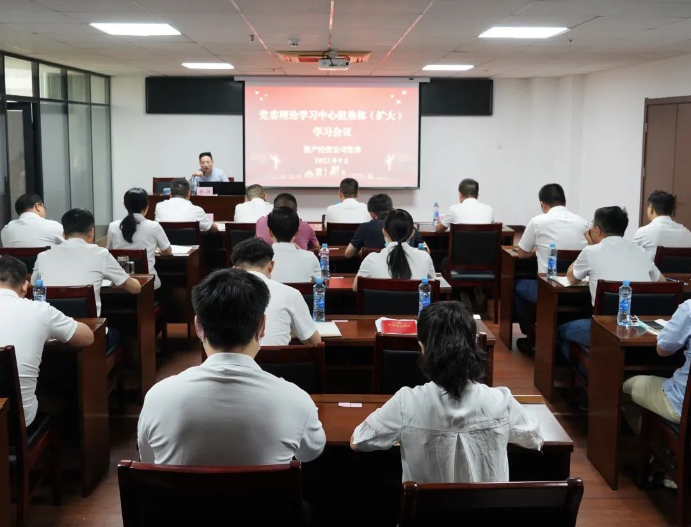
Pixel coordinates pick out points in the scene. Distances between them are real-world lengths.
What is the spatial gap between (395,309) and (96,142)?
8.62 meters

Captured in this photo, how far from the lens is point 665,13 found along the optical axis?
537cm

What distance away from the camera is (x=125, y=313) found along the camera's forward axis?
15.5ft

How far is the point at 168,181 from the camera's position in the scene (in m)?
11.1

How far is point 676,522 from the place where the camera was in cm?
329

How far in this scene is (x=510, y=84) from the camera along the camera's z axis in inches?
471

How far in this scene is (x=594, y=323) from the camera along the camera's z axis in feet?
12.5

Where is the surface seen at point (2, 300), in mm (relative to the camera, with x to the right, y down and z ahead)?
(-1359, 148, 2953)

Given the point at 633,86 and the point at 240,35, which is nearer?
the point at 240,35

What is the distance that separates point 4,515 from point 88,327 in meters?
0.86

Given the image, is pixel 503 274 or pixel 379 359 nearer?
pixel 379 359

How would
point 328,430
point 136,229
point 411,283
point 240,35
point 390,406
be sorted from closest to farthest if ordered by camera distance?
point 390,406, point 328,430, point 411,283, point 136,229, point 240,35

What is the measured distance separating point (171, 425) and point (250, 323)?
331 millimetres

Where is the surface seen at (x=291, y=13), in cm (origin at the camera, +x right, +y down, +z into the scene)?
(-41, -189, 562)

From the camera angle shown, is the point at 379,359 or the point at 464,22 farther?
the point at 464,22

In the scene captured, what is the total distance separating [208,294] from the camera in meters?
2.02

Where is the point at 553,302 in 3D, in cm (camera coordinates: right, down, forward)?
(130, 25, 464)

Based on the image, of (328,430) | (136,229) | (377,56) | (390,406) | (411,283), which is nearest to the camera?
(390,406)

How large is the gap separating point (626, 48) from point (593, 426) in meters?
5.03

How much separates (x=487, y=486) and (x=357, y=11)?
454 centimetres

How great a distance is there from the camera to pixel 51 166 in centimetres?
969

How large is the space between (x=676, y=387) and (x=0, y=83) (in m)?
7.53

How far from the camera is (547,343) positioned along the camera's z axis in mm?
4805
